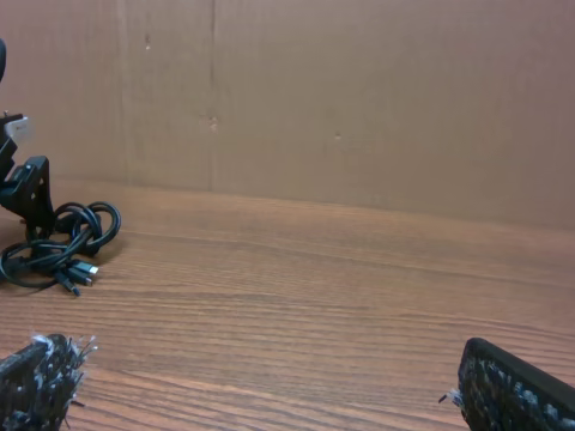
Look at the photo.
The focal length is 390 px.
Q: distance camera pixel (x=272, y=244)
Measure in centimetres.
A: 50.2 cm
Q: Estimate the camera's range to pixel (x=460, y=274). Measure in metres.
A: 0.470 m
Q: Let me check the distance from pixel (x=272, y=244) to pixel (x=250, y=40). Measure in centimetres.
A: 29.1 cm
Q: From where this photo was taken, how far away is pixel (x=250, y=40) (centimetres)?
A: 54.7 cm
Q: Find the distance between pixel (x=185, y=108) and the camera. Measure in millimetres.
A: 593 mm
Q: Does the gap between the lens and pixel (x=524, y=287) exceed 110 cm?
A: Nope
